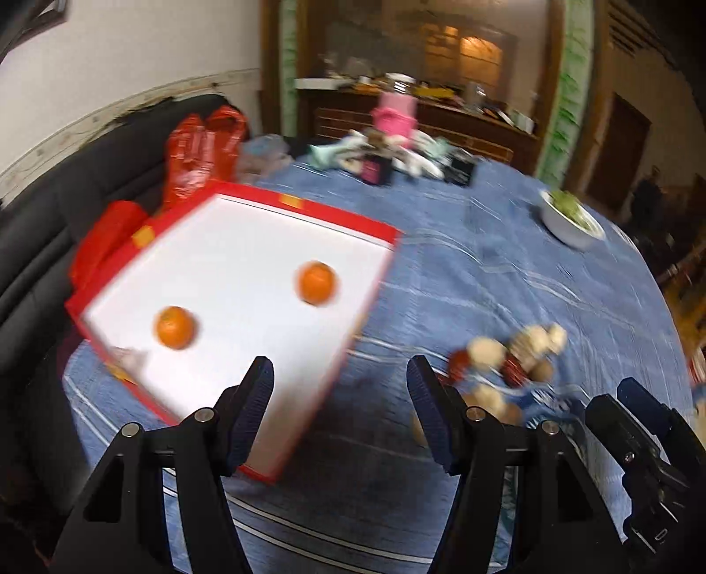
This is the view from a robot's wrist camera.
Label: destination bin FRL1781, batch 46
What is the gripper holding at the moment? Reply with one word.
Nothing

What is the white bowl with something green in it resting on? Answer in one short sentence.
The white bowl is on the table with the blue cloth.

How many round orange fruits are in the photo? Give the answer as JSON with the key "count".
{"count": 2}

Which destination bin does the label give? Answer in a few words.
Bin FRL1781

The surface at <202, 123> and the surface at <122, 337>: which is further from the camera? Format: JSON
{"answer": "surface at <202, 123>"}

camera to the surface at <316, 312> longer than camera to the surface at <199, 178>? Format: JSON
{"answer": false}

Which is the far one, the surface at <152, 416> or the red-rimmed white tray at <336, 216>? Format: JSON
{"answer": "red-rimmed white tray at <336, 216>"}

